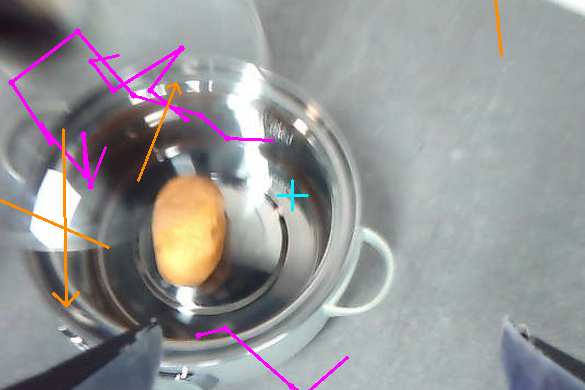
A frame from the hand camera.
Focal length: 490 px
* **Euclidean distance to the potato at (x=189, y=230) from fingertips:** 0.27 metres
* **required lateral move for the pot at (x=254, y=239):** left
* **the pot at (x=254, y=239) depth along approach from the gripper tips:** 0.33 metres
